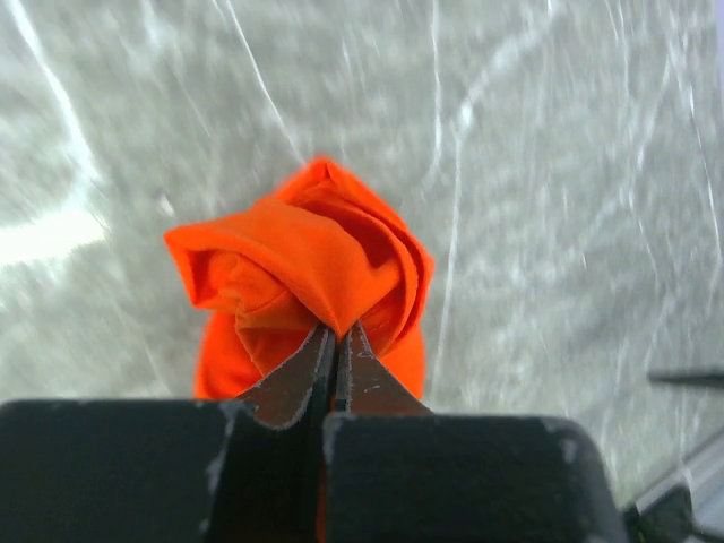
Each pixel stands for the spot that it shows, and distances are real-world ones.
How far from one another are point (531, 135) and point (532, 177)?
36 mm

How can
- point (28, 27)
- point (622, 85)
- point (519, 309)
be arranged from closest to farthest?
point (28, 27)
point (519, 309)
point (622, 85)

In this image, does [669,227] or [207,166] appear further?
[669,227]

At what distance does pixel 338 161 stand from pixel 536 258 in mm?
202

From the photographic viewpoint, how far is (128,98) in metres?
0.248

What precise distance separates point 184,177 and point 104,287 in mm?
79

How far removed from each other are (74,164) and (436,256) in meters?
0.243

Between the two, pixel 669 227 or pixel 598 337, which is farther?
pixel 669 227

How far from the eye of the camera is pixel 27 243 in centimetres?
23.3

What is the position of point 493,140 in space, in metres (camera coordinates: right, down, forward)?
(0.109, -0.109, 0.362)

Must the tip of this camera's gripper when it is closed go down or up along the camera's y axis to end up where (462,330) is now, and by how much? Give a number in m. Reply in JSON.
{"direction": "down", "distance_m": 0.028}

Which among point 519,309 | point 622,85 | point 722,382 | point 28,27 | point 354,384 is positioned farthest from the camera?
point 622,85

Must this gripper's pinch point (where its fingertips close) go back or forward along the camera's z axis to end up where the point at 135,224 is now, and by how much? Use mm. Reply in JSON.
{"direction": "forward", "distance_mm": 105}

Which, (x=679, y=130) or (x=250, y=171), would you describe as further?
(x=679, y=130)

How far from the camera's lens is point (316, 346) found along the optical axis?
0.113 m

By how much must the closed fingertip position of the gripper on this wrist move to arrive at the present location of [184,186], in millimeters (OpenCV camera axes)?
(-99, -71, 115)

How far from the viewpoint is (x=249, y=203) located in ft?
0.922

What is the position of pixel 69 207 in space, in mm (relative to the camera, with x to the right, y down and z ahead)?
(-159, -37, 240)

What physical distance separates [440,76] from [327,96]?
0.316 feet

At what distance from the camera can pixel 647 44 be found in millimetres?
437

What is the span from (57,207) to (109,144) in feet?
0.146

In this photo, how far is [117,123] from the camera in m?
0.246

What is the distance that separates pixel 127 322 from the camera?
25.6 centimetres

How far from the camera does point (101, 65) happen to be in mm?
241

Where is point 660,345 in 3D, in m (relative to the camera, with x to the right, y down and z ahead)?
(0.329, 0.078, 0.480)

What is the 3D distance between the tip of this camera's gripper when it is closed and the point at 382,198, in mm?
187

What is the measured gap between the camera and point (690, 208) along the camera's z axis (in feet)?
1.600
